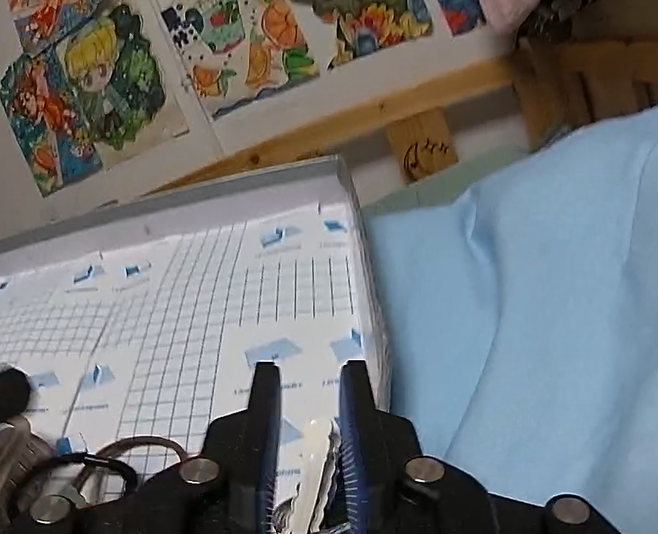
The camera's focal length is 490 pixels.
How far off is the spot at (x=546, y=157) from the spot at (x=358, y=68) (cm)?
roughly 75.7 cm

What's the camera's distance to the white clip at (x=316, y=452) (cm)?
Approximately 17.9 cm.

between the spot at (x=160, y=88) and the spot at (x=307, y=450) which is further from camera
That would be the spot at (x=160, y=88).

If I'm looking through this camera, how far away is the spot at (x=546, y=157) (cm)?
Roughly 25.4 cm from the viewpoint.

